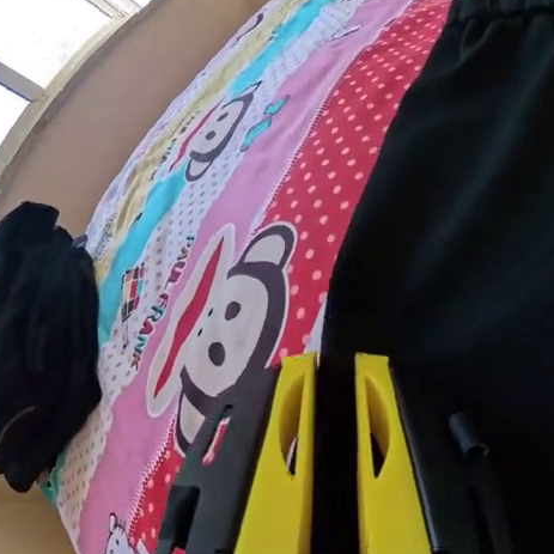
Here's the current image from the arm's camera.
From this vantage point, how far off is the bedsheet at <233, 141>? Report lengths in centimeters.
The bedsheet at <233, 141> sits about 46.8 cm away.
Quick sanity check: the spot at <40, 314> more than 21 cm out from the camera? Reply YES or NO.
YES
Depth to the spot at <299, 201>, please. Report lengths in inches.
11.7 in from the camera.
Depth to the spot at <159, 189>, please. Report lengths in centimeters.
Roughly 55.8 cm from the viewpoint.
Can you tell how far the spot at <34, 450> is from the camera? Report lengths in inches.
The spot at <34, 450> sits about 15.2 in away.
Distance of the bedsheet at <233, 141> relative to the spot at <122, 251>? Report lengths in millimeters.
Roughly 245 mm in a straight line.
